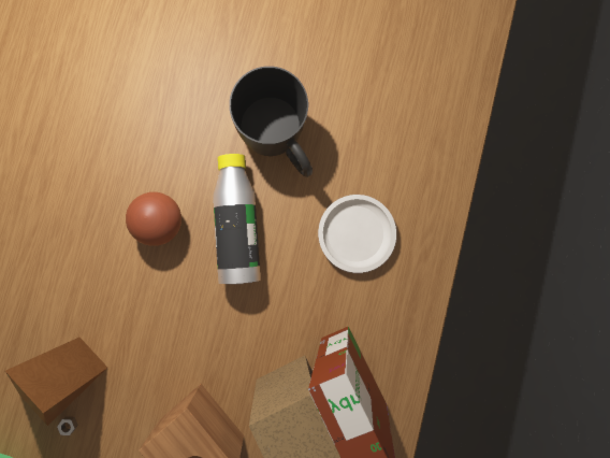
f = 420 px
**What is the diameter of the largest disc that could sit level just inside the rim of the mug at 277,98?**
About 7.3 cm.

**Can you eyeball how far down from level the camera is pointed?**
About 86 deg.

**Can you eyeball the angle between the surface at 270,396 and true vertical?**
About 0 deg.

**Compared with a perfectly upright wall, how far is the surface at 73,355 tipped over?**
About 0 deg.

